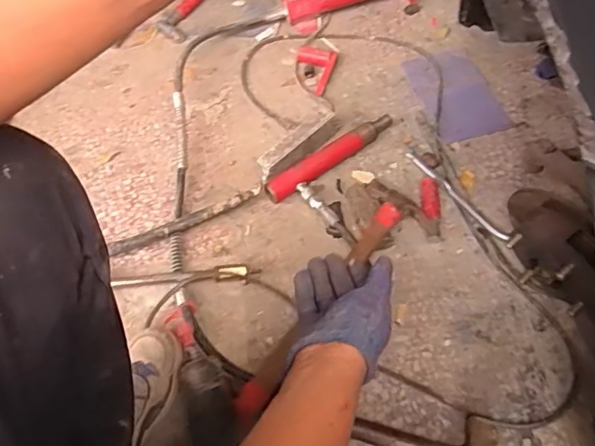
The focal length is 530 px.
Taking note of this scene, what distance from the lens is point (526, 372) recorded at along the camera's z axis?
2.454 ft

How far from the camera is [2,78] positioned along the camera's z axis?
272 millimetres

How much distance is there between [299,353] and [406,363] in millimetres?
312

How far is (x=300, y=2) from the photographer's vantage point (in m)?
1.102

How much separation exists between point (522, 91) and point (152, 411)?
33.37 inches

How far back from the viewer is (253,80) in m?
1.067

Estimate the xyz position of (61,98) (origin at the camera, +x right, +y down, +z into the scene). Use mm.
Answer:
(-492, -261, 1089)

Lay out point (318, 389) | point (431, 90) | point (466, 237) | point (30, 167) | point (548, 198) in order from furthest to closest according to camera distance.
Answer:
point (431, 90), point (466, 237), point (548, 198), point (318, 389), point (30, 167)

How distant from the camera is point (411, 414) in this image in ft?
2.403

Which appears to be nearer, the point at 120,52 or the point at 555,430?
the point at 555,430

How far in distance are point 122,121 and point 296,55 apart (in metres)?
0.378

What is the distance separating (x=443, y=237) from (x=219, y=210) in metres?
0.364

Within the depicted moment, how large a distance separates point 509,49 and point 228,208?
665 millimetres

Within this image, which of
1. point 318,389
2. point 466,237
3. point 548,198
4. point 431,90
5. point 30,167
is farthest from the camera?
point 431,90

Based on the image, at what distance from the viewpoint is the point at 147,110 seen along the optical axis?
1.037 m

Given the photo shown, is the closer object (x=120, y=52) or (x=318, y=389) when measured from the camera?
(x=318, y=389)

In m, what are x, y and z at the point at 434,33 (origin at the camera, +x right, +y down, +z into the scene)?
(0.295, -0.408, 1.111)

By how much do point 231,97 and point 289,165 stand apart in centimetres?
23.6

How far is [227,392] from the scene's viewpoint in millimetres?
710

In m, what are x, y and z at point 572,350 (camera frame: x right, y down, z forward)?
(0.375, 0.171, 0.755)

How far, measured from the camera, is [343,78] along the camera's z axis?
3.461 ft

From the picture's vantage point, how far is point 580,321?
0.798 meters

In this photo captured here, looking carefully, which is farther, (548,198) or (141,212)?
(141,212)
